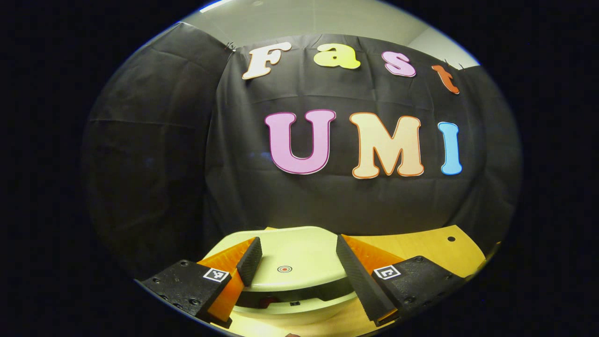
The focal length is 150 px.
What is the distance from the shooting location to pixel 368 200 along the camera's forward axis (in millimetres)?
575

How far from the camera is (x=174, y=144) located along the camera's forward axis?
443mm

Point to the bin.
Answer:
(266, 302)

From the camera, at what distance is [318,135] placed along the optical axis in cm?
58.5

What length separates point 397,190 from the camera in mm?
539

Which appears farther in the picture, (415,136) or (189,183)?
(189,183)

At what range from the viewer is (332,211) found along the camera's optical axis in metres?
0.618

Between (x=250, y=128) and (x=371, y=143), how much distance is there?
531 mm

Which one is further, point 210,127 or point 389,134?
point 210,127

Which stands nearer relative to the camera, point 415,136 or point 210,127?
point 415,136

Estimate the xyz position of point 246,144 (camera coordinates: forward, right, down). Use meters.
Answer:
(0.653, -0.247, -0.137)

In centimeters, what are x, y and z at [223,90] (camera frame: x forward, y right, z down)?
(62.0, -40.6, -48.7)

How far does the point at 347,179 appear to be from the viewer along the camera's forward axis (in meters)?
0.584

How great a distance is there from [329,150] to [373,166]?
0.193 meters

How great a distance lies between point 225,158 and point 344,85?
0.676m

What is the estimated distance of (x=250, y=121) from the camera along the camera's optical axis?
2.080ft

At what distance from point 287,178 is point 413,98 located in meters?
0.734

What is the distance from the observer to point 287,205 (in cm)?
65.9
